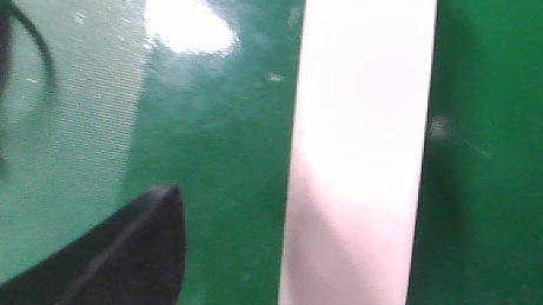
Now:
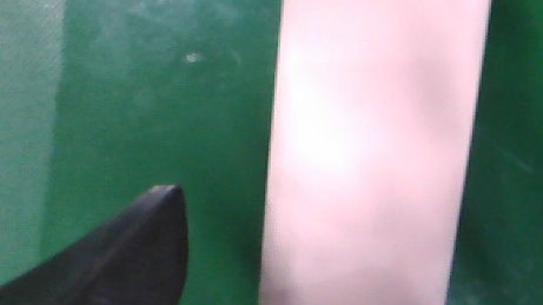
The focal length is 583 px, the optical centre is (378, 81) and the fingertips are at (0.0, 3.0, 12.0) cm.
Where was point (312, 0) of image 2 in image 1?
[322, 26]
